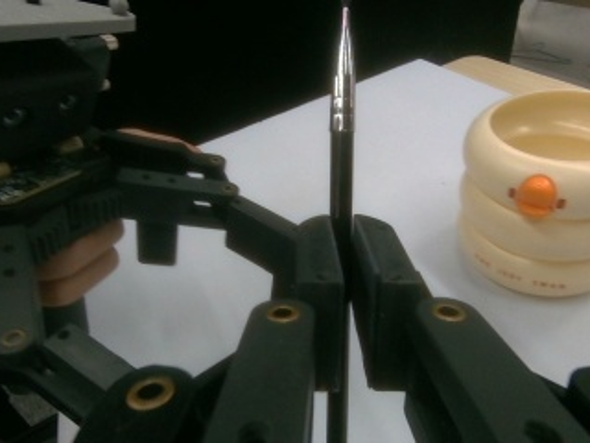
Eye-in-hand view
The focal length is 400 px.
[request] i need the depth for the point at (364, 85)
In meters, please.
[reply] Relative to the camera, the point at (364, 85) sits at a depth of 0.512 m.
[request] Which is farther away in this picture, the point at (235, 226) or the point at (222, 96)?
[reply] For the point at (235, 226) versus the point at (222, 96), the deeper object is the point at (222, 96).
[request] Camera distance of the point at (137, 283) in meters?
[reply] In this image, the depth of the point at (137, 283) is roughly 0.327 m.
